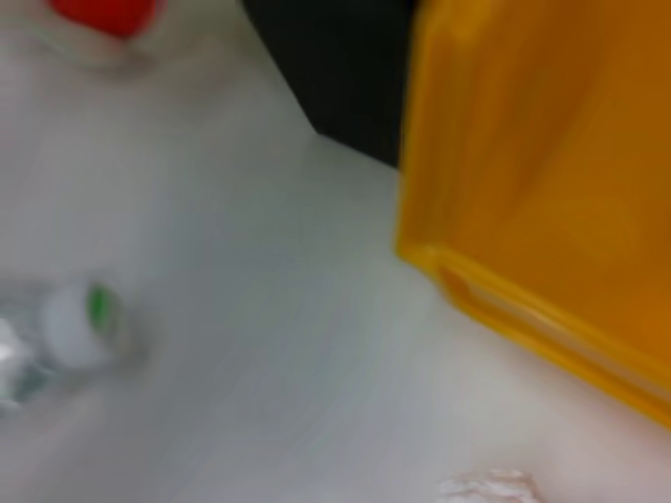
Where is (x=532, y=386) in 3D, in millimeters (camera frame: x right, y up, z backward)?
(68, -48, -229)

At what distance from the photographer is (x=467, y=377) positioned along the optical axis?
0.23 m

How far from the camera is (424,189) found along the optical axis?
0.17m

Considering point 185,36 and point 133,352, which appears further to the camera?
point 185,36

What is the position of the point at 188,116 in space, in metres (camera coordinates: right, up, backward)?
(-0.073, 0.064, -0.301)

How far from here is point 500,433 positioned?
0.23 metres

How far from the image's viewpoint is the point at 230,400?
253 millimetres

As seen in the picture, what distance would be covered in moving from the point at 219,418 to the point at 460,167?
0.14 meters

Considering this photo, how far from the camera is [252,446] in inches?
9.68

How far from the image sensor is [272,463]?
242 millimetres

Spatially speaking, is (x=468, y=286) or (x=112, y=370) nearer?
(x=468, y=286)

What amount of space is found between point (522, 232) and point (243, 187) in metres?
0.12

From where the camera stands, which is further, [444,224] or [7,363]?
[7,363]

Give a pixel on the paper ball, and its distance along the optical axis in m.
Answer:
(488, 487), 0.222 m

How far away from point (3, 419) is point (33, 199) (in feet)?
0.34

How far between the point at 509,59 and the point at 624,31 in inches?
4.60

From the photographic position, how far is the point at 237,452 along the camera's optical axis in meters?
0.25

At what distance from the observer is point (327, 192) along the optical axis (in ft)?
0.89
